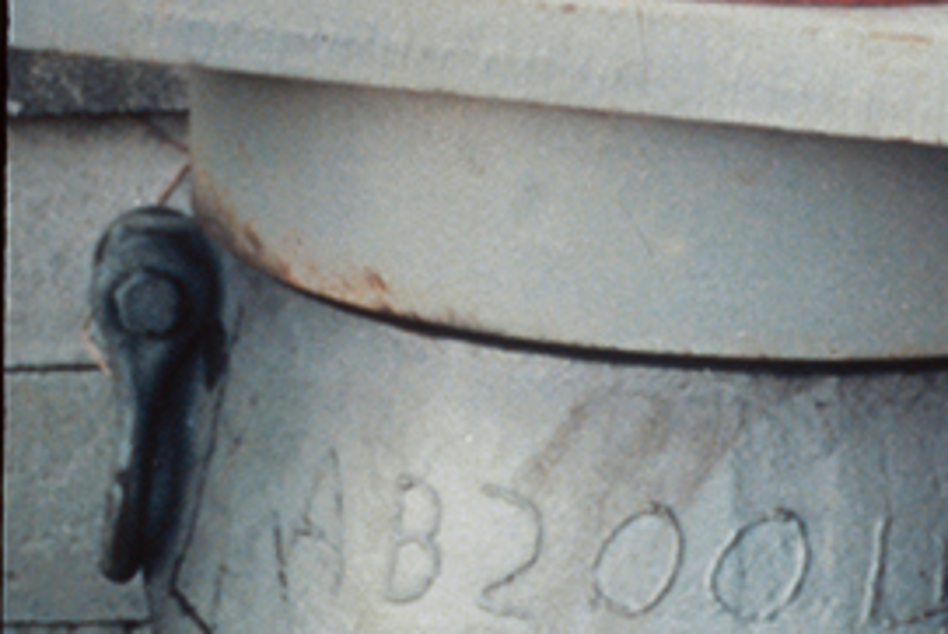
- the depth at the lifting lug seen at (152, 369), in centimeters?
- 153.4 centimeters
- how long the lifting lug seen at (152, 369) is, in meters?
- 0.140 meters
